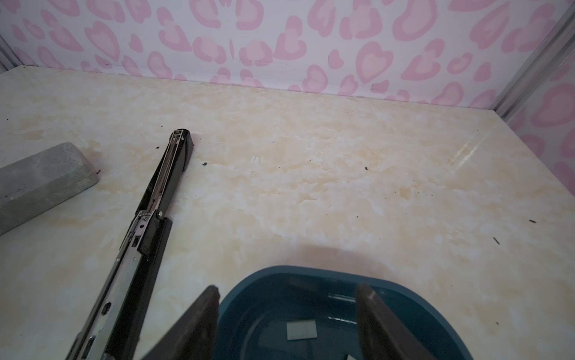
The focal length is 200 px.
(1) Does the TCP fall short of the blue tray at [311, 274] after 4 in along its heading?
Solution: no
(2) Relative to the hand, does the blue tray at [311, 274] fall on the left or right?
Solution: right
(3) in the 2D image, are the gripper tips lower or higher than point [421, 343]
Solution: higher
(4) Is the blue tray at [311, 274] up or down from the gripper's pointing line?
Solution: down
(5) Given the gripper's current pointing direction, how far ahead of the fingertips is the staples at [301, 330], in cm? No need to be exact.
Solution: ~4 cm
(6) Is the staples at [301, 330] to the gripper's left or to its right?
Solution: right
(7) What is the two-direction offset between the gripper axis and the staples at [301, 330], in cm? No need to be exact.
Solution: right 2 cm, down 10 cm
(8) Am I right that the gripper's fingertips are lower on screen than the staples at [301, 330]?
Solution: no
